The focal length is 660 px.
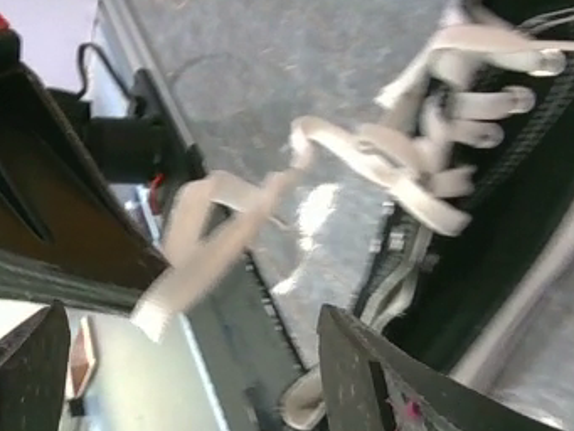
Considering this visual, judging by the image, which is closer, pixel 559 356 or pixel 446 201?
pixel 446 201

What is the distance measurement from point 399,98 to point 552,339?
10.8 cm

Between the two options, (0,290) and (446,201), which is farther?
(446,201)

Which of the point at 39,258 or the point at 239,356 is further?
the point at 239,356

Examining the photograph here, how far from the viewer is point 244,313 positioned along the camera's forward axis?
1.561ft

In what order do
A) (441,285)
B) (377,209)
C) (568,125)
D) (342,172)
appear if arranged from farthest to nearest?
1. (342,172)
2. (377,209)
3. (441,285)
4. (568,125)

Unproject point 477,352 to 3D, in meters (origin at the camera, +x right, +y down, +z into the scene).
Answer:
(0.073, 0.053, 0.265)

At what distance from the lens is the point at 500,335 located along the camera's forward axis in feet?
0.87

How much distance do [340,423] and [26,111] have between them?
0.13m

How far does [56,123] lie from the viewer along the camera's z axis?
0.18 meters

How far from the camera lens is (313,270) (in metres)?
0.40

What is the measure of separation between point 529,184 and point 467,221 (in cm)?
2.6

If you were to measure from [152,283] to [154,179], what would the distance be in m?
0.43

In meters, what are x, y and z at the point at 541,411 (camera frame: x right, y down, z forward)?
(0.097, 0.076, 0.266)

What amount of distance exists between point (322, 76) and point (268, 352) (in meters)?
0.18

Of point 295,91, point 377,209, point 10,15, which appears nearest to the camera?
point 377,209

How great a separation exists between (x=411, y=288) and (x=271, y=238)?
20.9 cm

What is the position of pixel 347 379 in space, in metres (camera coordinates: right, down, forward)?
(0.011, 0.030, 0.122)

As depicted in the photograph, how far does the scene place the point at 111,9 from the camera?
2.511 feet

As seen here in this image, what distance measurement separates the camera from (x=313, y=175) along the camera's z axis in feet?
1.32

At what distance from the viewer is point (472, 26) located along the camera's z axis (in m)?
0.23

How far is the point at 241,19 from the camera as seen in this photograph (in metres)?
0.48

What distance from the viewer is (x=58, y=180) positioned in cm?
18.4
